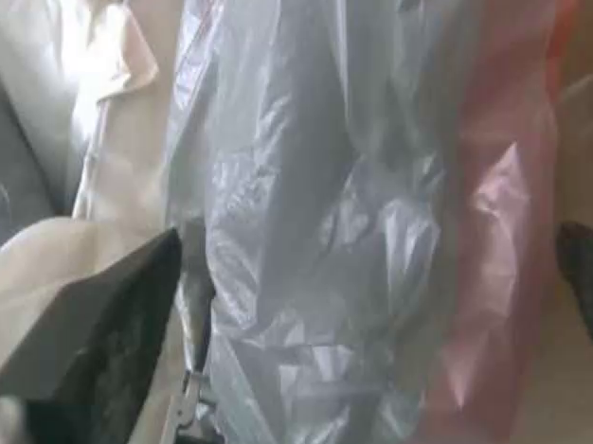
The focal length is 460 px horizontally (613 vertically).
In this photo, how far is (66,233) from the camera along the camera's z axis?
481mm

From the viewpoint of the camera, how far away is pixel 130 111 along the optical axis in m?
0.64

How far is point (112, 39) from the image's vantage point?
63.7 cm

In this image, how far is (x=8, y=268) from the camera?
0.44 m

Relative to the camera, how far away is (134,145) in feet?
2.07

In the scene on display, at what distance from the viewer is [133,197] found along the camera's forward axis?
607mm

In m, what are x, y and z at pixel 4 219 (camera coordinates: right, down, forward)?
(-0.376, -0.003, 0.618)

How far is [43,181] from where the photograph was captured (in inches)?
27.72

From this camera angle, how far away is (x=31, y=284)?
0.44 m

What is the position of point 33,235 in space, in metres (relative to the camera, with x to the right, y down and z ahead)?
(-0.257, 0.010, 0.468)

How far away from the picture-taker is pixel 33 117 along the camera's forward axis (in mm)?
694

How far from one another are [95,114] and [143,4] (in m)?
0.15

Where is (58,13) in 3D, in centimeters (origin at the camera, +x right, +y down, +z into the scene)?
(-33.1, -21.8, 66.6)
